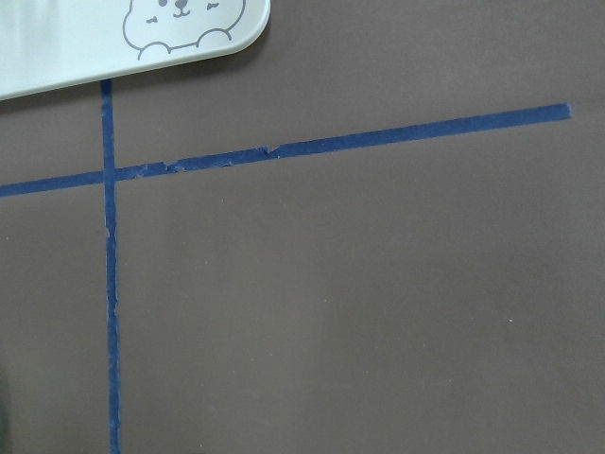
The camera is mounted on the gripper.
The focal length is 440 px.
Measured from the camera, the farther of the surface at (x=39, y=189) and the surface at (x=391, y=386) is the surface at (x=39, y=189).
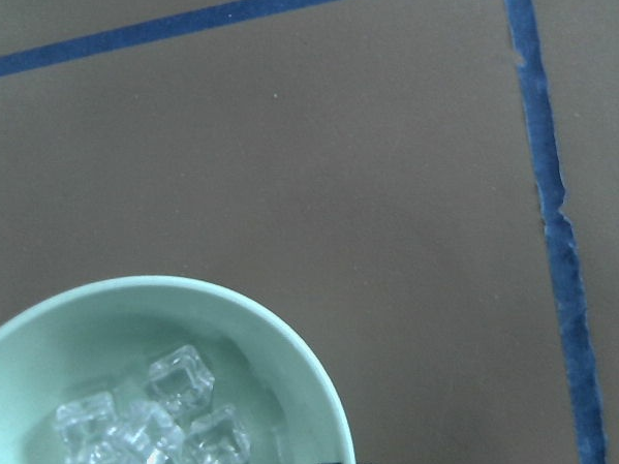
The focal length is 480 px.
Measured from the camera, the farther of the surface at (x=27, y=53) and the surface at (x=614, y=57) is the surface at (x=27, y=53).
